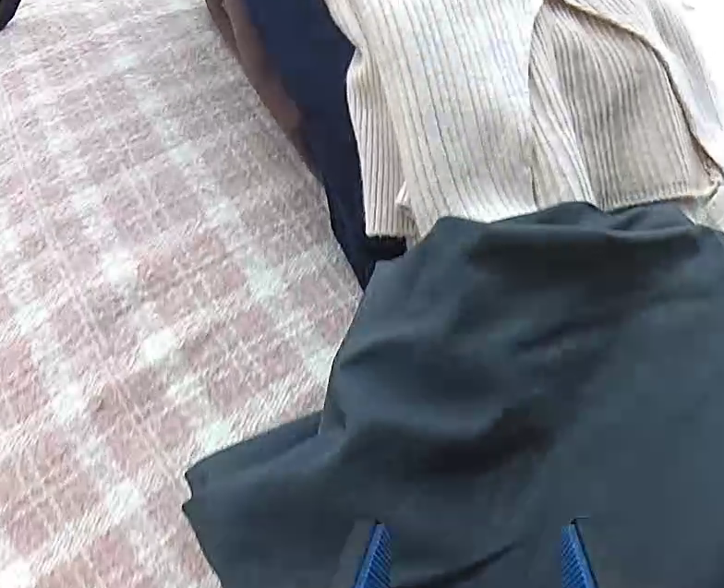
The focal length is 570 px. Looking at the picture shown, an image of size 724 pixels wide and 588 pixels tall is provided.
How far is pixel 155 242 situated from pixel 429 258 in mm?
107

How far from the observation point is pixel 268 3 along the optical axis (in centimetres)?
21.7

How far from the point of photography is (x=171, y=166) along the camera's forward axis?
9.08 inches

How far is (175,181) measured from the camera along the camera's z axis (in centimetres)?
22.7

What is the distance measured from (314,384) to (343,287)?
42mm

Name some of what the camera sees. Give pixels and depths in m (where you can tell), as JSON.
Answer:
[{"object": "dark teal cloth garment", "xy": [580, 422], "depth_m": 0.177}, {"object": "cream ribbed cardigan", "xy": [514, 35]}]

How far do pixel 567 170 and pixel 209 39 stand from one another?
20.2 cm

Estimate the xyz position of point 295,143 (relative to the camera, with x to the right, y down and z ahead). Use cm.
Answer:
(-3.2, -6.8, 24.9)

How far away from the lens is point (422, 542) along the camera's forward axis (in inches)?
6.13

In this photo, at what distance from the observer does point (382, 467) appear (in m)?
0.160

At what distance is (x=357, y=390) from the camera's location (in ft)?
0.550

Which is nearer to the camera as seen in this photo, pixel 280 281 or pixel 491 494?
pixel 491 494

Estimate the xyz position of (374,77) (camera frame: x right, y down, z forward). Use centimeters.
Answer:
(0.2, -8.0, 19.9)

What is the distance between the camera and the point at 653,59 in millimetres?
236

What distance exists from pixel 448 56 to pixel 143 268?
13.3 cm

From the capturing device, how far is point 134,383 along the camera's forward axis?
0.599 ft

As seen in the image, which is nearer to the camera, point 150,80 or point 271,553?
point 271,553
